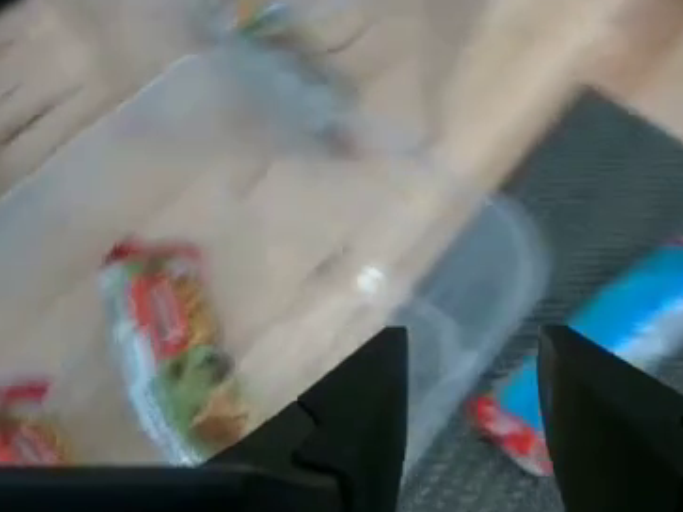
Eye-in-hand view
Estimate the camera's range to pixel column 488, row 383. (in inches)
9.4
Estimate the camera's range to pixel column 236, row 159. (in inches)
11.3
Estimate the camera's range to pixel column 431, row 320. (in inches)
9.9
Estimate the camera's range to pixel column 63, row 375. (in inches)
9.6
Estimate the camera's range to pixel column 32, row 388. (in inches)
8.6
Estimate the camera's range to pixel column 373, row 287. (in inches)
10.2
